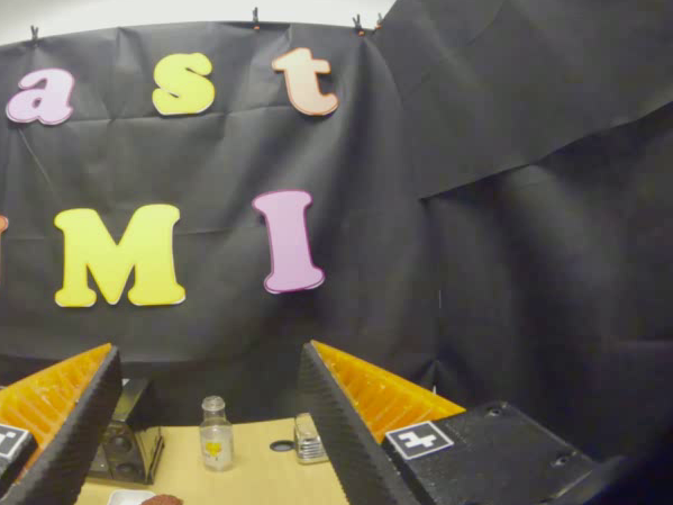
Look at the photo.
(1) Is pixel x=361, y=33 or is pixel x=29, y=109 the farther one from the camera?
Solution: Pixel x=361, y=33.
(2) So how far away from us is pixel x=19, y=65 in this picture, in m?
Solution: 0.662 m.
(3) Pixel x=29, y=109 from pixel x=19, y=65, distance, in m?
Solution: 0.230 m.
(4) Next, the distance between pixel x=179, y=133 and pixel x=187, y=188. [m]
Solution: 0.193 m.
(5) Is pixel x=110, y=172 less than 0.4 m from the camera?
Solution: Nope.
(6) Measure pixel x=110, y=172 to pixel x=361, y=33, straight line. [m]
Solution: 1.073 m.
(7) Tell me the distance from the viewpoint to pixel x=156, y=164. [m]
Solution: 0.871 m.
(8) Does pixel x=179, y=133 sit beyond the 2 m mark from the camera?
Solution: Nope.
